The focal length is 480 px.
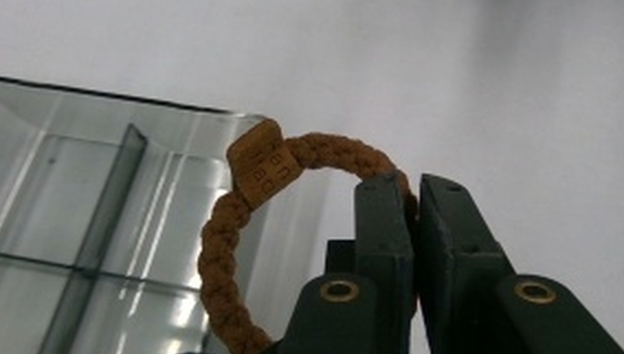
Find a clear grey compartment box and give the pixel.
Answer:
(20, 260)

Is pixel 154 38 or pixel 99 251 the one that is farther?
pixel 154 38

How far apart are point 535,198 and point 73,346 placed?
0.195 meters

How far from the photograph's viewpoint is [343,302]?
6.5 centimetres

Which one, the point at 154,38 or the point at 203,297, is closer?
the point at 203,297

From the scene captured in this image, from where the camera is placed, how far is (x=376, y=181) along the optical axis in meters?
0.095

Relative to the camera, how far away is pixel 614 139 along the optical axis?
0.203m

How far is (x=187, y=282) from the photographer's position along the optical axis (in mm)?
199

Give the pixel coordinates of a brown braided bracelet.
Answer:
(227, 251)

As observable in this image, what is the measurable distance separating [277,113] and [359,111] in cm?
3.8

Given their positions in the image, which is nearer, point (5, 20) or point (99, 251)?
point (99, 251)

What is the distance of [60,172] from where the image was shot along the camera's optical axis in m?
0.225

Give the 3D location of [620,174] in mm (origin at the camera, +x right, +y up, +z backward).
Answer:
(137, 1, -197)

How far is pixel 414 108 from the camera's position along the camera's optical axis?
22.0cm

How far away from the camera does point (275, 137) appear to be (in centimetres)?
9.0

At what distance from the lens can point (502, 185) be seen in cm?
20.1

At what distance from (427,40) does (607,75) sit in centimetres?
8.9

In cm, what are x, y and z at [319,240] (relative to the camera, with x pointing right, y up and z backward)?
(0.4, -2.7, -20.1)

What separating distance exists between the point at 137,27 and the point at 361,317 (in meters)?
0.234
